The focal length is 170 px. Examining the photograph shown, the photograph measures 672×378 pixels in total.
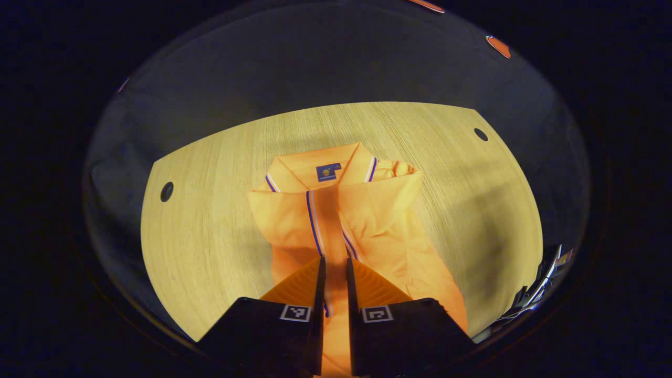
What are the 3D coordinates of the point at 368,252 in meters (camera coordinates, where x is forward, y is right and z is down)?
(0.212, 0.043, 0.091)

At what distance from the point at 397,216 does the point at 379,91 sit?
32.1 centimetres

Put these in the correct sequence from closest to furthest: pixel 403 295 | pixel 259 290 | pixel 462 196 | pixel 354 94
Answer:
pixel 403 295
pixel 259 290
pixel 462 196
pixel 354 94

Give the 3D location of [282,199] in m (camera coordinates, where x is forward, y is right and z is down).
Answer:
(0.234, -0.078, 0.010)

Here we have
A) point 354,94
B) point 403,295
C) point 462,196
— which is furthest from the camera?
point 354,94

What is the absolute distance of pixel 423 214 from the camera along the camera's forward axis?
23.8cm

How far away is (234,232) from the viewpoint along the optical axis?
0.778ft

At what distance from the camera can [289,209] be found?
0.745ft

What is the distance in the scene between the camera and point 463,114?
0.36 meters

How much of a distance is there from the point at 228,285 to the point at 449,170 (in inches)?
18.25

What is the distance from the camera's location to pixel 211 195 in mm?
269

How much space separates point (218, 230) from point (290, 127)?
0.28 metres

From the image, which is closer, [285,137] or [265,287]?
[265,287]

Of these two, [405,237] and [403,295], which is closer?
[403,295]

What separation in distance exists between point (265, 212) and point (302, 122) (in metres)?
0.24

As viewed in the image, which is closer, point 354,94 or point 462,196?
point 462,196

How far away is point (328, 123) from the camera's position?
0.33 m

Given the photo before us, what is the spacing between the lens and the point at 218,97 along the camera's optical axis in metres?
0.22

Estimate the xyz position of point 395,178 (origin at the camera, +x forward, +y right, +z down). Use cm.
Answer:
(24.0, 8.8, -2.4)

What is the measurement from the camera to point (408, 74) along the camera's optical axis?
0.845 ft

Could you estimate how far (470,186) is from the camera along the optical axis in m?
0.26

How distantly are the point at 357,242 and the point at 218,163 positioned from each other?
34.1 centimetres

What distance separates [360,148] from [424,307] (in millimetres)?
271
